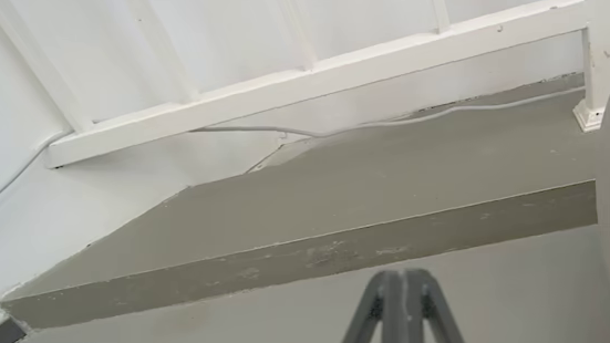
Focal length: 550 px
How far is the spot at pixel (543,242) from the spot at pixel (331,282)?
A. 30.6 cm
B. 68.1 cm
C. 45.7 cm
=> A. 30.6 cm
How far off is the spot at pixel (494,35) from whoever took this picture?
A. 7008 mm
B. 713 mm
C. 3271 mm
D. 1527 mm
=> B. 713 mm
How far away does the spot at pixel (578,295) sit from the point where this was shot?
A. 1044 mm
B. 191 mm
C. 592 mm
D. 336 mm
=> C. 592 mm
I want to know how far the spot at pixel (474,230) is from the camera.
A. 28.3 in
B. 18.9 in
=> A. 28.3 in
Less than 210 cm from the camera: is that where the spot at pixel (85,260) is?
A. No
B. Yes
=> B. Yes
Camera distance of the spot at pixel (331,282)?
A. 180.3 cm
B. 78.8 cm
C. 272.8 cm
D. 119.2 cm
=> B. 78.8 cm
